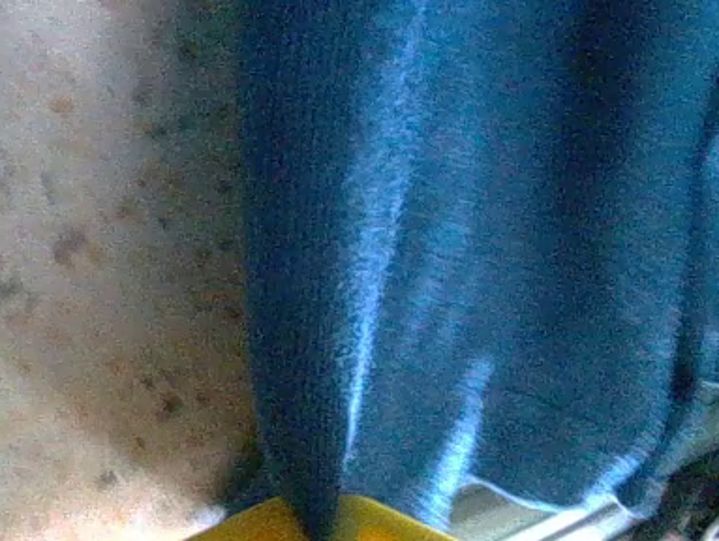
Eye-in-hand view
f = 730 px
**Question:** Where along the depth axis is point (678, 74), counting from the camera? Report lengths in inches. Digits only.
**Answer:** 4

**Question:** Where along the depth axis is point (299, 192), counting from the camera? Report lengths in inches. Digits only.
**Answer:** 3

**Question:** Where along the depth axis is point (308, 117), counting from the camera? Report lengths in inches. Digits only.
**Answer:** 3

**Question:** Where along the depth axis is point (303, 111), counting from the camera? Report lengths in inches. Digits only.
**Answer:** 3

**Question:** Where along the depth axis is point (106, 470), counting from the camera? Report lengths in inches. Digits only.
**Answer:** 4

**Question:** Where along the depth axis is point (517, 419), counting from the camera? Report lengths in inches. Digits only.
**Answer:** 5

